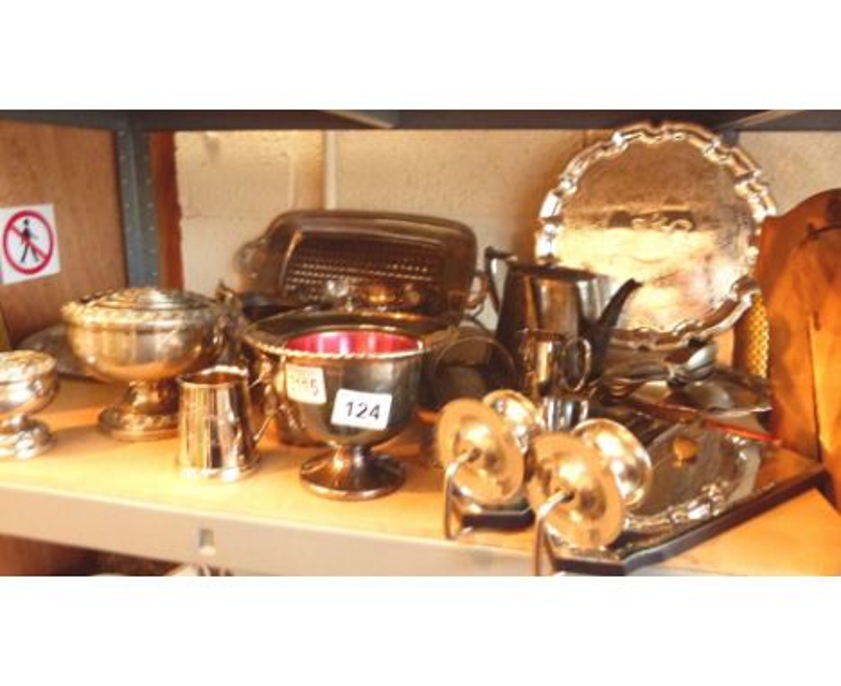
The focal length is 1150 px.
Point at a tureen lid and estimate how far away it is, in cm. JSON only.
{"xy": [142, 307], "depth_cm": 106.4}
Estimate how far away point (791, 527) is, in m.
0.942
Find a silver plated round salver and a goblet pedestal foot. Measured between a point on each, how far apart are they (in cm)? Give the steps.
Silver plated round salver: at (662, 228), depth: about 127.0 cm
Goblet pedestal foot: at (353, 474), depth: about 99.3 cm
Difference in the image plane: about 40.5 cm
Depth difference = 127.0 - 99.3 = 27.7 cm
Total distance = sqrt(difference in the image plane^2 + depth difference^2) = sqrt(40.5^2 + 27.7^2) = 49.1 cm
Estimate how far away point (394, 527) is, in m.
0.928
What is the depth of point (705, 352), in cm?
117.2
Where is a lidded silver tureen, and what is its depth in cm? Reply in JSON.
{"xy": [144, 351], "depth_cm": 106.1}
